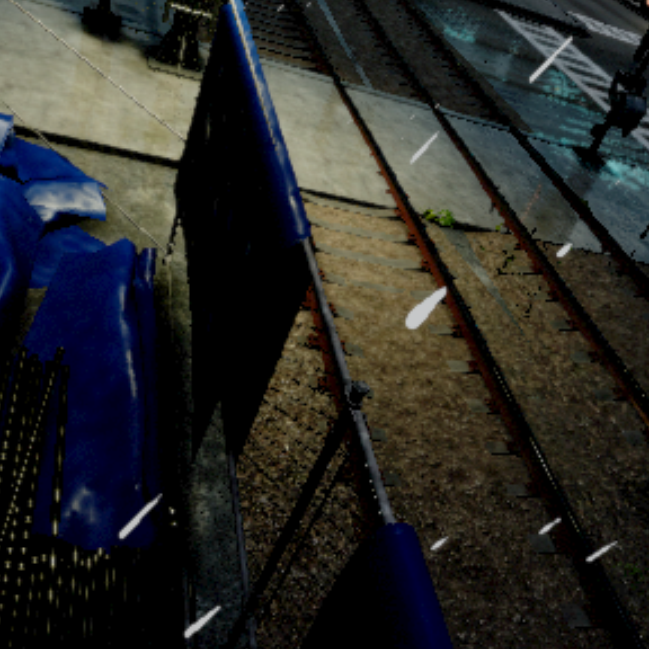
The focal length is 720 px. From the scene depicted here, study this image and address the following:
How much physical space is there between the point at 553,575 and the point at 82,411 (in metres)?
4.54

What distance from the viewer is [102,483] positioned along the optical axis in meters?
5.77

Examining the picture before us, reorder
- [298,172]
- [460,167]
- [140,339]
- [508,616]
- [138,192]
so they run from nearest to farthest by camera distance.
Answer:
[508,616]
[140,339]
[138,192]
[298,172]
[460,167]

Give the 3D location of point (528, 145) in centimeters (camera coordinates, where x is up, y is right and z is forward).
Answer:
(394, 450, 1631)

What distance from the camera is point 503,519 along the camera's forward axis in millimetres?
6974

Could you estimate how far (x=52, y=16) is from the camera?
13186 mm

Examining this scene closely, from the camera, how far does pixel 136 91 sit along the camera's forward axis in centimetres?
1189

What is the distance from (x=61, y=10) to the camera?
1359 centimetres

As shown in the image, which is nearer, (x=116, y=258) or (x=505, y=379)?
(x=116, y=258)

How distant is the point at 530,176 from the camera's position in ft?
49.4

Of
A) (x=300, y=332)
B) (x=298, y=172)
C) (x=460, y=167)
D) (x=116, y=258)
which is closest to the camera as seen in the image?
(x=116, y=258)

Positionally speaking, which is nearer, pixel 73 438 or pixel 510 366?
pixel 73 438

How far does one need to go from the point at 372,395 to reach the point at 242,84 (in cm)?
369

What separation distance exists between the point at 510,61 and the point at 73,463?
22.0 metres

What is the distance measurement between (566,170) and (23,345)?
13126 mm

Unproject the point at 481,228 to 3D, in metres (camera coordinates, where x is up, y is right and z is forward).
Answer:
(1.59, 2.62, 12.31)

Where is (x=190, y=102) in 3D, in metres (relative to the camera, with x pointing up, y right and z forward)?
(3.71, -2.27, 12.27)

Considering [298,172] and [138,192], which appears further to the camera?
[298,172]

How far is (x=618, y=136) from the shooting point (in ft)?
69.4

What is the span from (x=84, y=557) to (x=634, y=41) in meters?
39.0

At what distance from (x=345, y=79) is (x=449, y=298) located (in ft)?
27.9

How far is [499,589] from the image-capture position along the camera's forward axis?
6273 mm

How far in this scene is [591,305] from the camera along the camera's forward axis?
11366 millimetres
